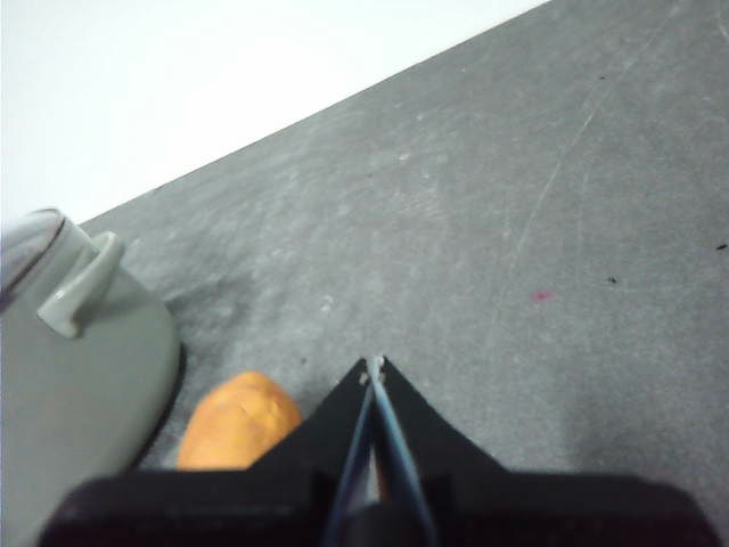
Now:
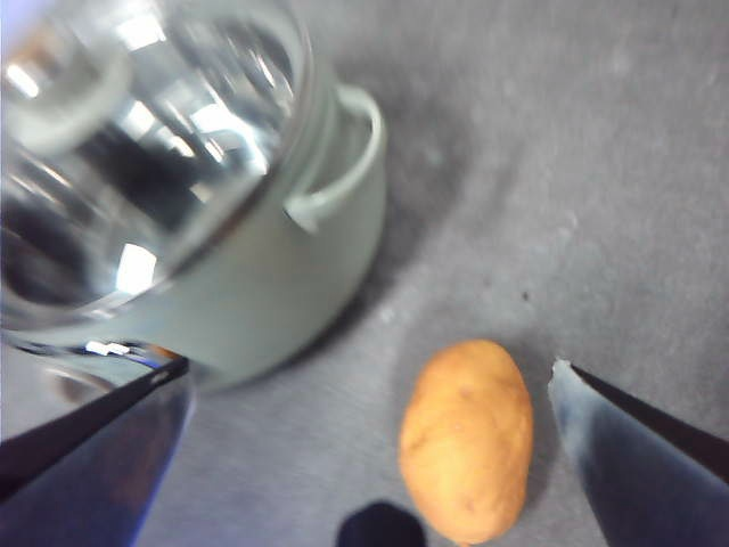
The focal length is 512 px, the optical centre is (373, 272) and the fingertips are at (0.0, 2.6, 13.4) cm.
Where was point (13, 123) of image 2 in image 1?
out of view
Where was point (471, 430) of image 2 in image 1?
[222, 424]
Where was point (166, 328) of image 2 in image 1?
out of view
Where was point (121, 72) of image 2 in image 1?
out of view
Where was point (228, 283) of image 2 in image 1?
out of view
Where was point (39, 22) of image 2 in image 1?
out of view
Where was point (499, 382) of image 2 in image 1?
[248, 386]
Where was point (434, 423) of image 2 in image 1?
[197, 434]
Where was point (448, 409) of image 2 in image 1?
[205, 420]
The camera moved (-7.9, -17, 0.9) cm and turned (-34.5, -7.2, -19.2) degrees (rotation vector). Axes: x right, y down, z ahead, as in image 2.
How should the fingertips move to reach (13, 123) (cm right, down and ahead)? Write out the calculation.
Same point in image 1: out of view, so can't triangulate
Depth ≈ 24.9 cm
Right of the camera = (x - centre x) · depth / focal length = (13 - 373) · 24.9 / 512 = -17.5 cm
Down from the camera = (y - centre y) · depth / focal length = (123 - 272) · 24.9 / 512 = -7.2 cm
Offset = (right, down, depth) - fingertips = (-17.5, -7.2, 24.9) - (0.0, 2.6, 13.4) = (-17.5, -9.8, 11.5) cm
Between the fingers? no
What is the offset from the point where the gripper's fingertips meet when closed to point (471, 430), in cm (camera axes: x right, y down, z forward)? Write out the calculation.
Same point in image 1: (222, 424)
Lens distortion: small
With the camera's turn undone = (222, 424) rotated by (34.5, 7.2, 19.2) degrees = (298, 63)
Disparity in y = 63 - 430 = -367 px
Pixels from centre = 63 - 272 = -209 px
Depth = (focal length · move down - pixels from centre · move ahead) / disparity = (512 · (-17) - (-209) · 0.9) / (-367) = (-8704 - (-188.1)) / (-367) = -8515.9 / (-367) = 23.2 cm
Right of the camera = (x - centre x) · depth / focal length = (471 - 373) · 23.2 / 512 = 4.4 cm
Down from the camera = (y - centre y) · depth / focal length = (430 - 272) · 23.2 / 512 = 7.2 cm
Offset = (right, down, depth) - fingertips = (4.4, 7.2, 23.2) - (0.0, 2.6, 13.4) = (4.4, 4.6, 9.8) cm
Between the fingers? no
